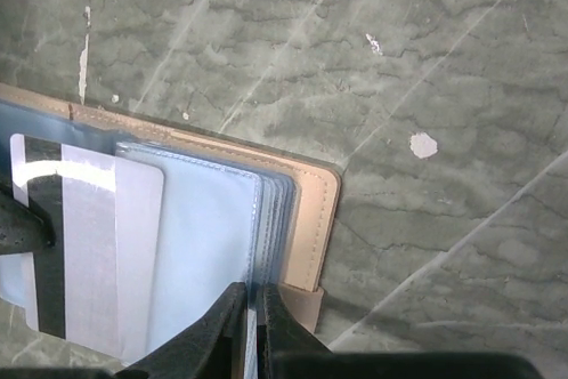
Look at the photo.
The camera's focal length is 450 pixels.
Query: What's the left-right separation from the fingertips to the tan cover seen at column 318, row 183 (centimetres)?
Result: Right 1.8 centimeters.
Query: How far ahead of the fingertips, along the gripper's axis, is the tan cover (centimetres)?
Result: 1.8 centimeters.
